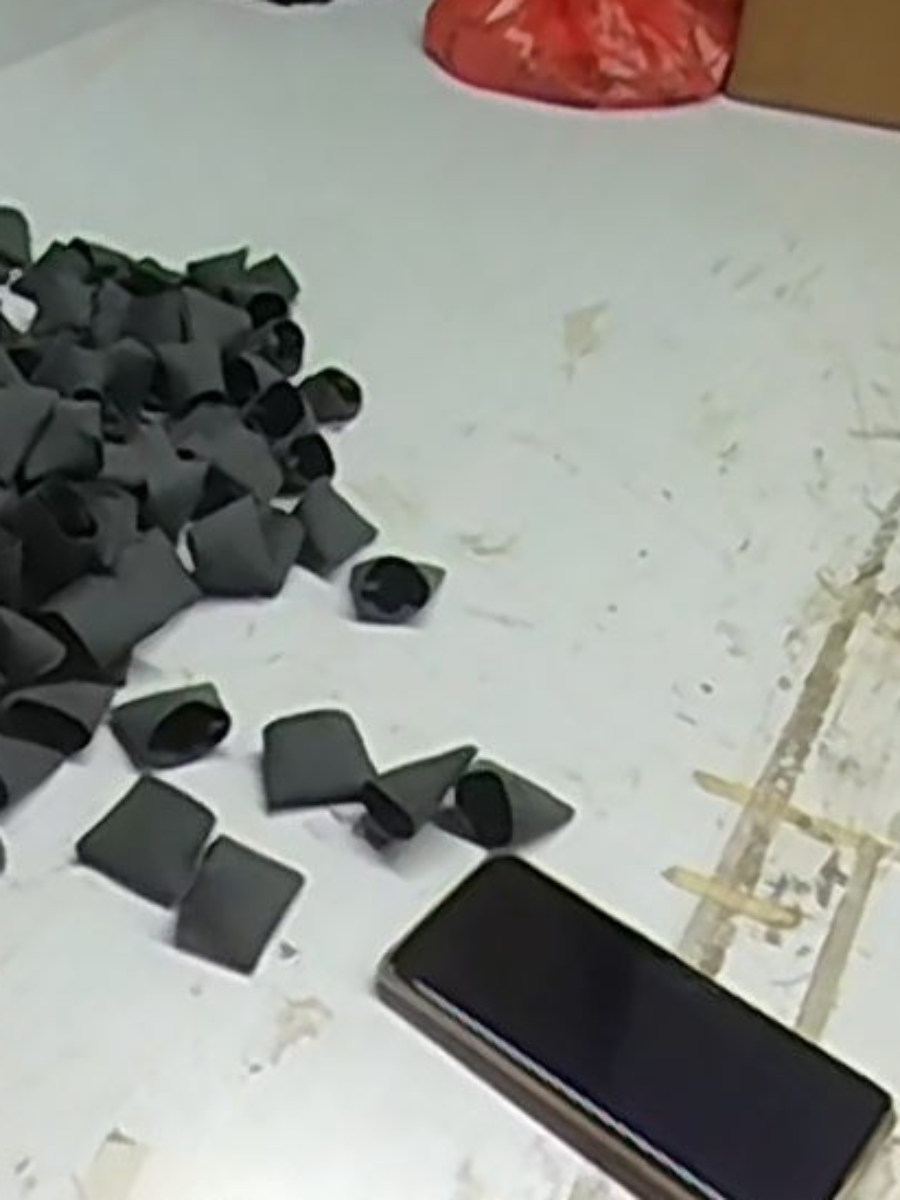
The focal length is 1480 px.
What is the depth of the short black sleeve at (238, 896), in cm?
52.5
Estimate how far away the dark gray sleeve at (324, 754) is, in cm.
58.3
